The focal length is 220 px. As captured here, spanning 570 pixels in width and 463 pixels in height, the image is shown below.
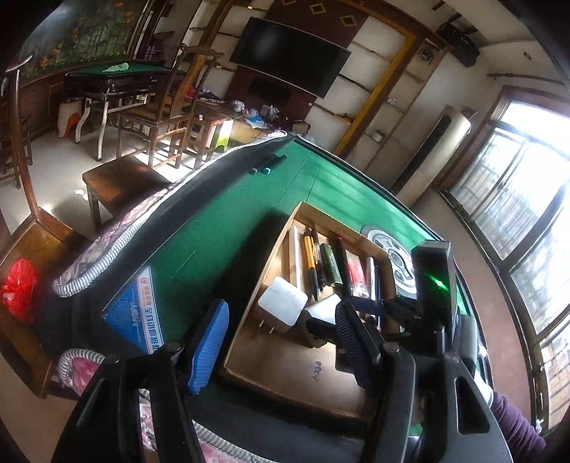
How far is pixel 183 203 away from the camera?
0.961 ft

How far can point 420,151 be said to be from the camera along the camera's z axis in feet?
5.834

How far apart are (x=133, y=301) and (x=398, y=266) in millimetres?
505

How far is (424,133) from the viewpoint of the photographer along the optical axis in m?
1.788

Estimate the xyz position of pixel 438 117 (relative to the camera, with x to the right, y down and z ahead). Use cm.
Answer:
(170.8, -139.9, 161.1)

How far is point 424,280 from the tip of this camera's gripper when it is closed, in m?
0.104

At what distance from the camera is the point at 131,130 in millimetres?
1053

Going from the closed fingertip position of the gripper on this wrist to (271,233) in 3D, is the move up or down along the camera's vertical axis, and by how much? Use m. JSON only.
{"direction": "up", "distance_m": 0.054}

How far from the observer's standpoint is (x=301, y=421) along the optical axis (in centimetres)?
16.2

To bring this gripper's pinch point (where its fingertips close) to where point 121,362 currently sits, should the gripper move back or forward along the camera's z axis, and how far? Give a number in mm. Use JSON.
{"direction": "back", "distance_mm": 70}

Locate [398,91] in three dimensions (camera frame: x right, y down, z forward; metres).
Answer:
(1.261, -1.667, 1.669)

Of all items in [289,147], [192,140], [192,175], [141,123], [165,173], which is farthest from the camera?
[192,140]

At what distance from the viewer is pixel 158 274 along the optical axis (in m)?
0.209

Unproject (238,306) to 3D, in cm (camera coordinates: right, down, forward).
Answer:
(-4.7, 6.6, 23.0)

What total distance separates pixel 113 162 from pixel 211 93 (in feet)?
7.406

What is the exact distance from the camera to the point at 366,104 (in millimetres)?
1915

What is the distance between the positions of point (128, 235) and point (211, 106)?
96.84 inches

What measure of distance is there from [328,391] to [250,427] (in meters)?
0.094

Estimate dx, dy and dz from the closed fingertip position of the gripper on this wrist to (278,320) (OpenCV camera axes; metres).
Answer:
(-0.003, 0.041, 0.082)

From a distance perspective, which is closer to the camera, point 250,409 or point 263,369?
point 250,409

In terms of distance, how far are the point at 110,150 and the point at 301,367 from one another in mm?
2067

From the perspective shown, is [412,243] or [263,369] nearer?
[263,369]

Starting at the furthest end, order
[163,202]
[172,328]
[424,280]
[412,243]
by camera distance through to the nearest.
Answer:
1. [412,243]
2. [163,202]
3. [172,328]
4. [424,280]

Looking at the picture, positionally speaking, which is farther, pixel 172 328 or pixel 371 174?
pixel 371 174

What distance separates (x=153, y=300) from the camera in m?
0.187

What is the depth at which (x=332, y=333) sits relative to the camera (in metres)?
0.191

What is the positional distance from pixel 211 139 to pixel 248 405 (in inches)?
74.86
